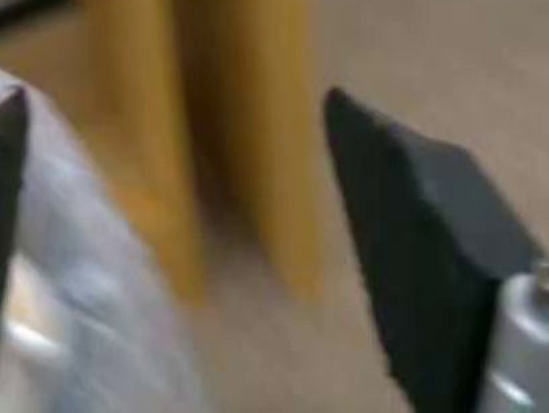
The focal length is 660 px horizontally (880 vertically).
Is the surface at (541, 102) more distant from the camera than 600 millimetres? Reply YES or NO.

YES.

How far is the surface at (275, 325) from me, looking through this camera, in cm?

~63.7 centimetres.

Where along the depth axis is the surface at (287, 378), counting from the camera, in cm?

~60.1 centimetres.

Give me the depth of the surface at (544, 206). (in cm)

~70.9 centimetres.

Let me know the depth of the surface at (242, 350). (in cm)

~62.1 centimetres.

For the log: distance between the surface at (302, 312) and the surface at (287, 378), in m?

~0.060 metres.

